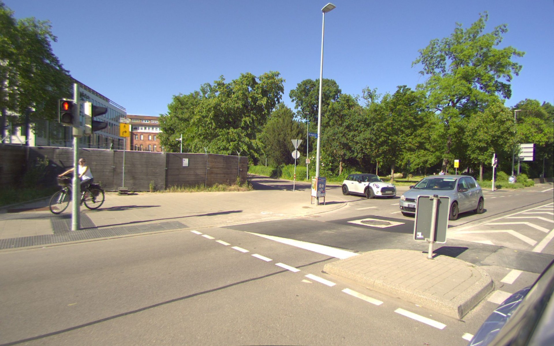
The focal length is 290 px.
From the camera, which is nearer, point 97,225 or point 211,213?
point 97,225

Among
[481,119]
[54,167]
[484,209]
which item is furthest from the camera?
[481,119]

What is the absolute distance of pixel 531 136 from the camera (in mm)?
39539

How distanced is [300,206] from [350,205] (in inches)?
104

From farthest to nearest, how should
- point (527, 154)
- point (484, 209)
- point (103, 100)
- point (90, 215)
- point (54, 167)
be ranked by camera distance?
point (103, 100), point (527, 154), point (54, 167), point (484, 209), point (90, 215)

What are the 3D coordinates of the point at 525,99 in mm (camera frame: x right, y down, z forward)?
(36565, -9774, 41585)

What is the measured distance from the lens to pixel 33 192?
37.4 feet

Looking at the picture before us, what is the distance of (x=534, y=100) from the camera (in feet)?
139

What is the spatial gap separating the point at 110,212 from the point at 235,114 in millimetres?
12051

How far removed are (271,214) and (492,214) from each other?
808 cm

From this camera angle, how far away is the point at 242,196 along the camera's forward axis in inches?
585

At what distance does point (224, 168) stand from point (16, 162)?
31.8 feet

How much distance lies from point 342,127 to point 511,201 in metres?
20.8

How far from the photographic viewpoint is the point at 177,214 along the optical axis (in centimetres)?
937

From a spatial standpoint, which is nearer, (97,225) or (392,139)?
(97,225)

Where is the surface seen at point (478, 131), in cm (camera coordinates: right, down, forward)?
(2314, -415, 3234)

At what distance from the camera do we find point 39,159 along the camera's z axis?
44.1ft

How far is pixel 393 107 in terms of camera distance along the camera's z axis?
3482 centimetres

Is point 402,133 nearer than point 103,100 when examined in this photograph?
Yes

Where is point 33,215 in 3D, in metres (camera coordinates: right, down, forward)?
(-6.97, 1.27, 8.34)

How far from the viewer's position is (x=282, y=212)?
10.5m

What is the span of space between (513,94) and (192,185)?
146 ft

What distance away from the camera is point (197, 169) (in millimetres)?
16757
